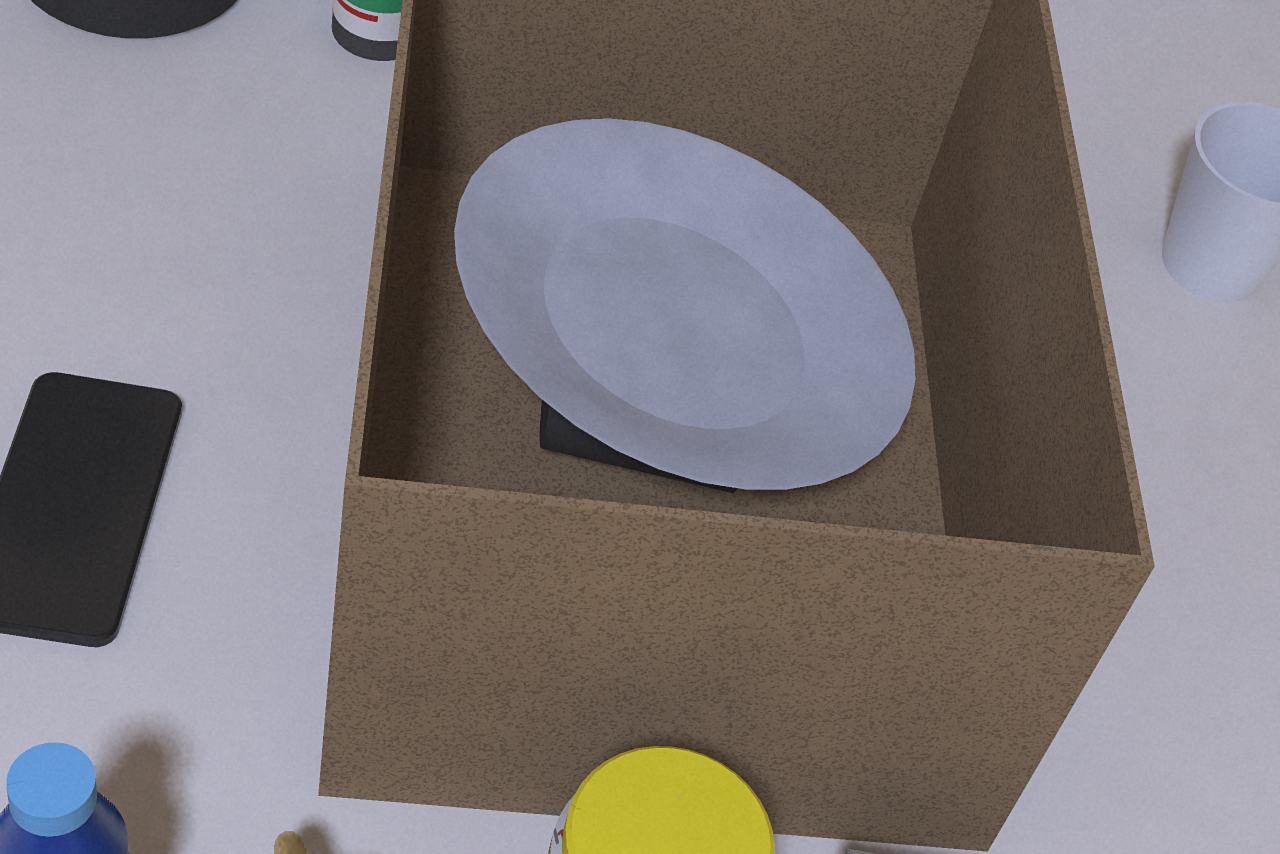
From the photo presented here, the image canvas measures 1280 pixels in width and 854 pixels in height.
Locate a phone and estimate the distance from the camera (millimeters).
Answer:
[80, 504], 984 millimeters

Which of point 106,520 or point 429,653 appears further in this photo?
point 106,520

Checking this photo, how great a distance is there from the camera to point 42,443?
1.003 meters

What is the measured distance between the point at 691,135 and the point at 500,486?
7.90 inches

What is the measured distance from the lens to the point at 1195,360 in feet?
3.855

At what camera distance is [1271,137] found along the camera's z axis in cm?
119.6

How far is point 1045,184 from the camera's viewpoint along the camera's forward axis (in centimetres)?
95.6

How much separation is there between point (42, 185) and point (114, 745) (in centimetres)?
34.7

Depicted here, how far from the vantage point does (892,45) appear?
43.41 inches

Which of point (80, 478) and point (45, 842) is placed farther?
point (80, 478)

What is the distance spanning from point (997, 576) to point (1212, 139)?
0.495m

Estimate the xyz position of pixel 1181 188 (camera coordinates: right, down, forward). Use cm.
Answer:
(30.4, -13.4, 118.5)

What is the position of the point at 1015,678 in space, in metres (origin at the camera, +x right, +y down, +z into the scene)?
(0.150, 0.100, 0.844)

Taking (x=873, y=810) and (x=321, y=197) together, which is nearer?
(x=873, y=810)

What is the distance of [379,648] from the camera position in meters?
0.830

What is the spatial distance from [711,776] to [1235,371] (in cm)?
51.3

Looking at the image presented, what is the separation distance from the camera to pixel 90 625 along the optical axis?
94.4cm

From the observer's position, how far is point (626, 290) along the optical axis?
999 millimetres
